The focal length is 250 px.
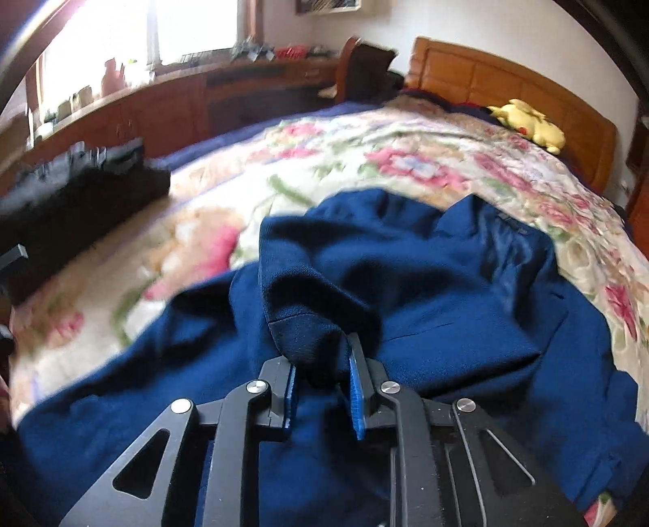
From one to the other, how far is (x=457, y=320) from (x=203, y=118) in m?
1.15

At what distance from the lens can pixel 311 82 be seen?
116.3cm

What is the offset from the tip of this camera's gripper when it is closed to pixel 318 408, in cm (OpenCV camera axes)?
(-0.4, 4.0, 0.1)

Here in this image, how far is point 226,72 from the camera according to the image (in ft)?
2.60

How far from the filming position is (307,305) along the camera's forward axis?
126 mm

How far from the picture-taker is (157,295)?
7.84 inches

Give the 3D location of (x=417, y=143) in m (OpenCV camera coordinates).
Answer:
(0.238, -0.339, 0.538)

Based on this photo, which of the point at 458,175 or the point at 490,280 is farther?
the point at 458,175

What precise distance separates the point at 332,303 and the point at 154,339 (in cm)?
13.9

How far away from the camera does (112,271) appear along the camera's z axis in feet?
0.71

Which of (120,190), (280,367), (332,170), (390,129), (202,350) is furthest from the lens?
(390,129)

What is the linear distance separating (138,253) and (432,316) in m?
0.31

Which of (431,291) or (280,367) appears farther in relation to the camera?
(431,291)

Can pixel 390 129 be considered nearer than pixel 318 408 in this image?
No

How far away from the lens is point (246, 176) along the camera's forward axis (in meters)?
0.36

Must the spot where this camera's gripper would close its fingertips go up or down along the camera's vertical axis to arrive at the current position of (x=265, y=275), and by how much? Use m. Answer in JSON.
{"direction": "up", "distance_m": 0.037}

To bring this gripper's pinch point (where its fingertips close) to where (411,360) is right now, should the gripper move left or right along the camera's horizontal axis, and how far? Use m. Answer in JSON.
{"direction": "right", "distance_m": 0.048}

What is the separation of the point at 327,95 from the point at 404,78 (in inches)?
22.20

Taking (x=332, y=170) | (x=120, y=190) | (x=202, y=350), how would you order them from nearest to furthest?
1. (x=202, y=350)
2. (x=120, y=190)
3. (x=332, y=170)

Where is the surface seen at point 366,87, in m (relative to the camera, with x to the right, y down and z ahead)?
(0.206, -0.906, 0.933)

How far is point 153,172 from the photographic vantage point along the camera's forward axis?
291mm

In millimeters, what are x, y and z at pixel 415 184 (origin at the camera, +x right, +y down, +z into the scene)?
(146, -146, 358)

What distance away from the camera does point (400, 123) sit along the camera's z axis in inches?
27.07

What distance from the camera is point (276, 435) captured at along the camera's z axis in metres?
0.06

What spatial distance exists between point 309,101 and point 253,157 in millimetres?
1181

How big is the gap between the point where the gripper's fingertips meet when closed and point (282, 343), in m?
0.03

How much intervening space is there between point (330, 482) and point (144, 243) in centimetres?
30.9
